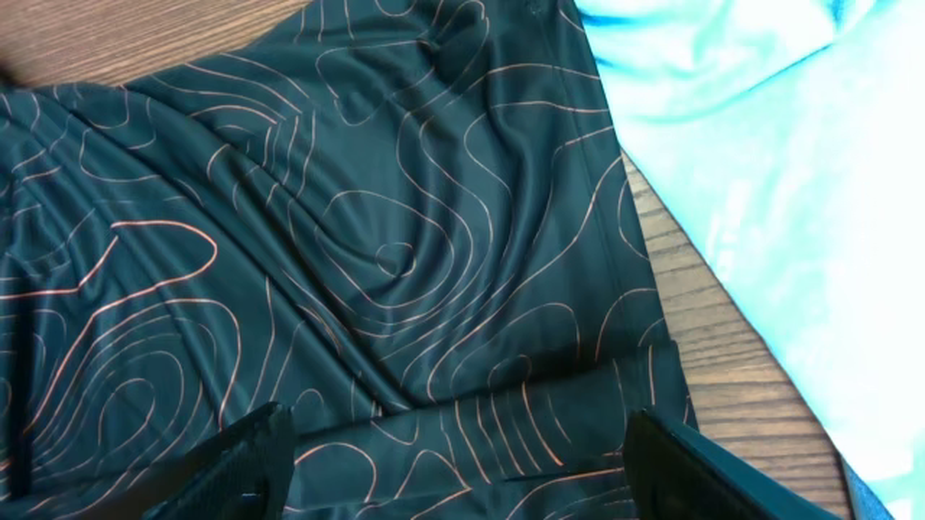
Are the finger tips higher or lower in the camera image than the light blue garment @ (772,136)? Lower
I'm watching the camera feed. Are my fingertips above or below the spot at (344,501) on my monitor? Above
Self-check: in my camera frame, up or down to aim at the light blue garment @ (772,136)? Up
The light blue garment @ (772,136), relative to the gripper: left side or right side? Right
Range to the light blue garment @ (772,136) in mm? Approx. 205 millimeters
